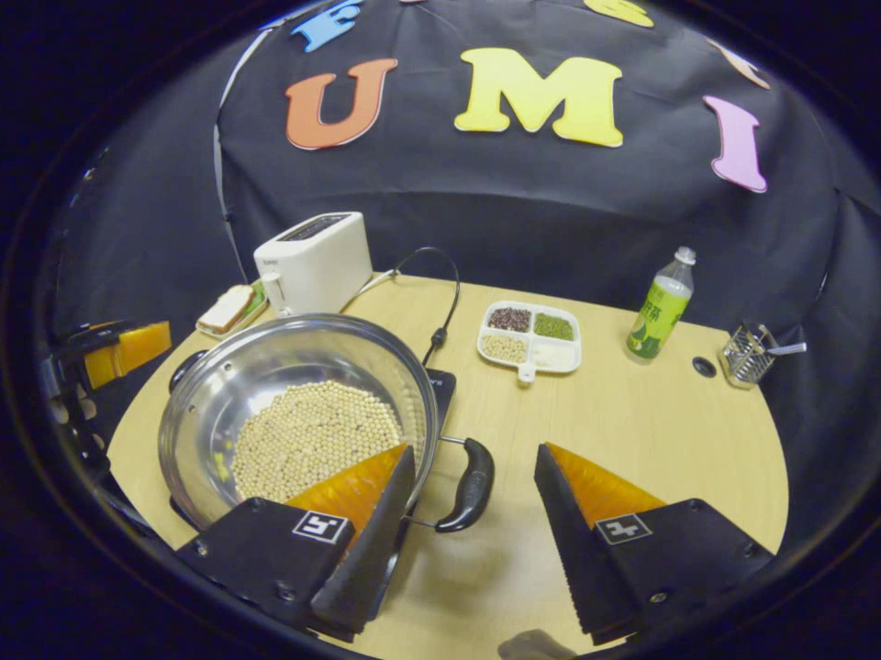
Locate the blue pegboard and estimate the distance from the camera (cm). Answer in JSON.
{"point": null, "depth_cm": null}
Point to a green bottle, then give the depth in cm. Answer in JSON.
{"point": [660, 307], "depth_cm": 36.2}
Width of the divided dish seen at (x=529, y=336) please. Use cm. Answer in JSON.
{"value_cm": 16.1}
Find the white toaster. Give the pixel, then the depth in cm. Answer in JSON.
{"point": [314, 261], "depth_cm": 38.3}
